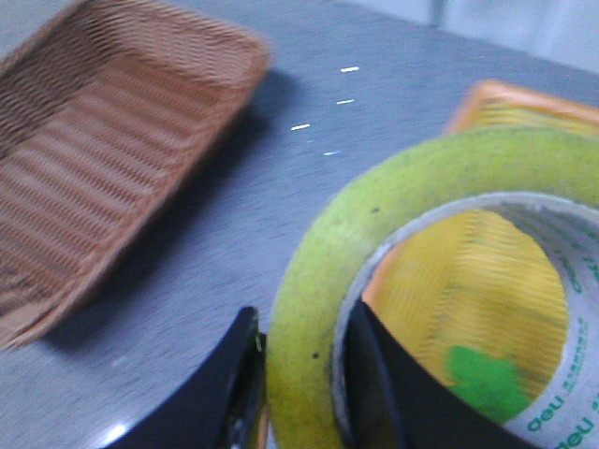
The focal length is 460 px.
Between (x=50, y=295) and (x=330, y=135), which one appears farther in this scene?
(x=330, y=135)

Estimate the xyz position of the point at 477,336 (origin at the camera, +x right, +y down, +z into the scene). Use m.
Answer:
(0.127, 0.086, 0.326)

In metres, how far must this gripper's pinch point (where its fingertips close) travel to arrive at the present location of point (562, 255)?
0.070

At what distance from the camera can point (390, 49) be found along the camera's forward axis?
50.5 cm

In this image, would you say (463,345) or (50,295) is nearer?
(463,345)

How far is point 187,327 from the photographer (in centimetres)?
36.4

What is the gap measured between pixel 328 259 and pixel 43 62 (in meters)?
0.484

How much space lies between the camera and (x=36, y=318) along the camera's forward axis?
0.308 meters

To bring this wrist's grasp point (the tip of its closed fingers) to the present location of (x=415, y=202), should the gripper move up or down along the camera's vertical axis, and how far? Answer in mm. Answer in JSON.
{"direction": "up", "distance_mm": 34}

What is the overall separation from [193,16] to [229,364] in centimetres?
43.5

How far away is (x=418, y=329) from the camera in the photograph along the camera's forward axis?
328 mm

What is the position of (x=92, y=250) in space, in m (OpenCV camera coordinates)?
(-0.174, 0.031, 0.396)

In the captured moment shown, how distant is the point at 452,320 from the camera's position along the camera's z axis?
0.333 meters

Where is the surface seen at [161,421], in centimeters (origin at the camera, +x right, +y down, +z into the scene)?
(-2.0, 3.1, 6.9)

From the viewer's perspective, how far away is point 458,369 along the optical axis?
31.4 centimetres

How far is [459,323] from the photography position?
332 millimetres

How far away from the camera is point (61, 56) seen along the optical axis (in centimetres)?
47.9

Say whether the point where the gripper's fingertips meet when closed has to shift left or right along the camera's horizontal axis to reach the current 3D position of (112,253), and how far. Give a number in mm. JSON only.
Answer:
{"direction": "left", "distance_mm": 134}

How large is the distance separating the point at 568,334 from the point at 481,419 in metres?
0.085

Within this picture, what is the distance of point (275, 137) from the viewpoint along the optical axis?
0.455 m

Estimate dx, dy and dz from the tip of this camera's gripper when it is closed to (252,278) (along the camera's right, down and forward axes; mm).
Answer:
(-40, 21, 264)

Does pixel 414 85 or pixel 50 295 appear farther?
pixel 414 85

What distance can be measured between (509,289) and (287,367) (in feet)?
0.976

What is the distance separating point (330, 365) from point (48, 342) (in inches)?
13.68

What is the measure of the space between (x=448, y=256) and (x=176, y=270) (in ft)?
0.722

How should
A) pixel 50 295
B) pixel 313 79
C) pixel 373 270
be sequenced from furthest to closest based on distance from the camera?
pixel 313 79
pixel 50 295
pixel 373 270

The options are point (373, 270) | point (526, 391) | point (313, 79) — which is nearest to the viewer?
point (373, 270)
